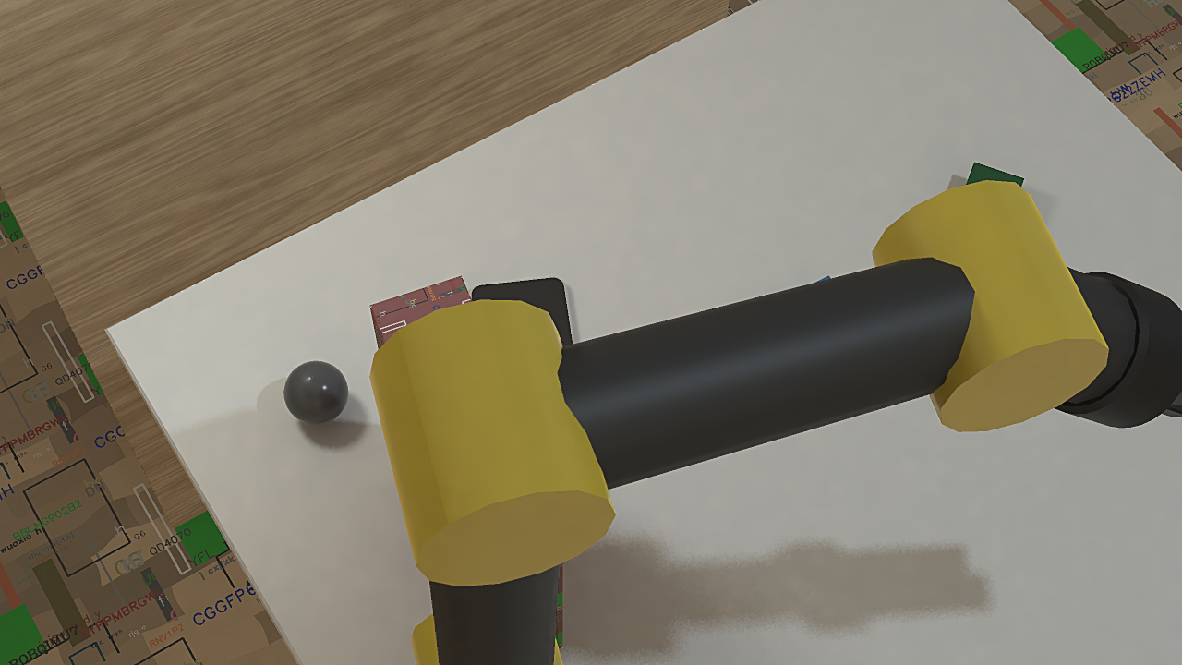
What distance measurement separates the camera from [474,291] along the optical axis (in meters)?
1.218

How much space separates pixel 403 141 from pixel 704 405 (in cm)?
108.9

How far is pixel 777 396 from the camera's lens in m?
0.671

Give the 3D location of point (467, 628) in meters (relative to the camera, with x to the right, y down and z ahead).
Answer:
(-0.056, 0.135, 0.749)

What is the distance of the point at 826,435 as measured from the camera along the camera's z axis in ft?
3.843

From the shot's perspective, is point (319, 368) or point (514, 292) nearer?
point (319, 368)

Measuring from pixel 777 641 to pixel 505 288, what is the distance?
33.0cm

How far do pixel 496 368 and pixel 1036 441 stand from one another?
65.6cm

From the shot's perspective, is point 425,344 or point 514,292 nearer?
point 425,344

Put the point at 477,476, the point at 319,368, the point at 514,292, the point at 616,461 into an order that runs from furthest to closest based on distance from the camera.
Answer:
the point at 514,292
the point at 319,368
the point at 616,461
the point at 477,476

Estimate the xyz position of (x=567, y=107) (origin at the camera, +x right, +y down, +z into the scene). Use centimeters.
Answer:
(-1.9, -18.1, 131.8)

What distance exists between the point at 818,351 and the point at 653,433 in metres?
0.082

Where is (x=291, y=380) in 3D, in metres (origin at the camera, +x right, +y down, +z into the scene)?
(-0.209, 0.034, 1.142)

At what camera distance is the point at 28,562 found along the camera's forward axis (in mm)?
2011

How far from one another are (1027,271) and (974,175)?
56.7cm

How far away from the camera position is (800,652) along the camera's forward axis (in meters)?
1.089

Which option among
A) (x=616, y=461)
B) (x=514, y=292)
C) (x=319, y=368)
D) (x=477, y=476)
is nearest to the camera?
(x=477, y=476)

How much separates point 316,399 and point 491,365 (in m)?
0.534

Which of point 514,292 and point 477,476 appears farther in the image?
point 514,292

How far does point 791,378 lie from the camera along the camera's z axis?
0.672 m

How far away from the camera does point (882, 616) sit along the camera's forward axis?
43.42 inches

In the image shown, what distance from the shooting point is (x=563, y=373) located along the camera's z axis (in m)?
0.641

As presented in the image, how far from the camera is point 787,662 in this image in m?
1.085
